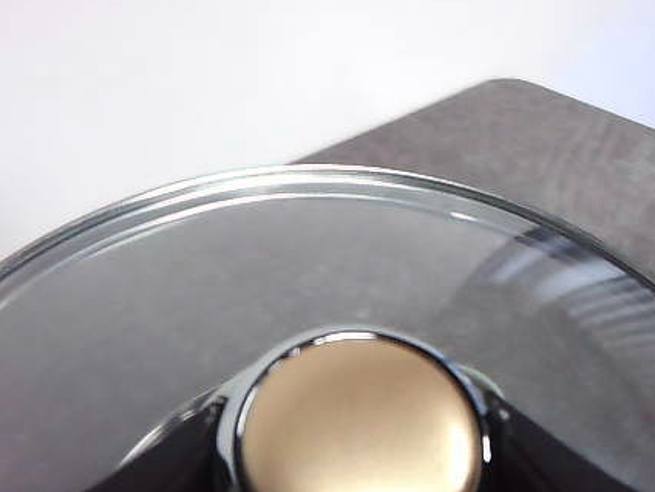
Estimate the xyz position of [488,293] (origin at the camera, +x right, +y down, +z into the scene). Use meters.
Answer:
(0.047, 0.014, 0.202)

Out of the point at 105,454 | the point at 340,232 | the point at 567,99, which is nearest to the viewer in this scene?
the point at 105,454

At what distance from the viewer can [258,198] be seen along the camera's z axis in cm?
21.0

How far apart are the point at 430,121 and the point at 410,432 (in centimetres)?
92.7

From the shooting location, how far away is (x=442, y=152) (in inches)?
36.37

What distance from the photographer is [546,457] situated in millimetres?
100

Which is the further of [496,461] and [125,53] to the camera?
[125,53]

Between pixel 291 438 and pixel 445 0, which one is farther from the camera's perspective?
pixel 445 0

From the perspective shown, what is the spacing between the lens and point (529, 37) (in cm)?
111.6

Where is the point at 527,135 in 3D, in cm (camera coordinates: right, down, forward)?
(27.2, -15.0, 95.0)

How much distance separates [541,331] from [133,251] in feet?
0.383

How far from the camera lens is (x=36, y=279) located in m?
0.193

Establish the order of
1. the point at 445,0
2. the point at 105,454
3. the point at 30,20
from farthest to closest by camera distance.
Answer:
the point at 445,0 → the point at 30,20 → the point at 105,454

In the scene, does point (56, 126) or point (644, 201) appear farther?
point (644, 201)

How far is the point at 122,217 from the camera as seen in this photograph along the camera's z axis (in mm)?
202

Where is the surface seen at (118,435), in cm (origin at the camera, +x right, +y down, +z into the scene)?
(-5.3, 4.9, 18.0)

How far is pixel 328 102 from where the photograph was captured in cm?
91.8

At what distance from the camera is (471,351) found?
195 mm

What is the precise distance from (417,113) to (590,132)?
0.240 metres

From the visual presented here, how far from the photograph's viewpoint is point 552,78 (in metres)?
1.216

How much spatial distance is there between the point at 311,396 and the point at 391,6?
2.829 feet

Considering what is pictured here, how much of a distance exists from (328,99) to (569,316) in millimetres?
755

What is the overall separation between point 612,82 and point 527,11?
381 mm
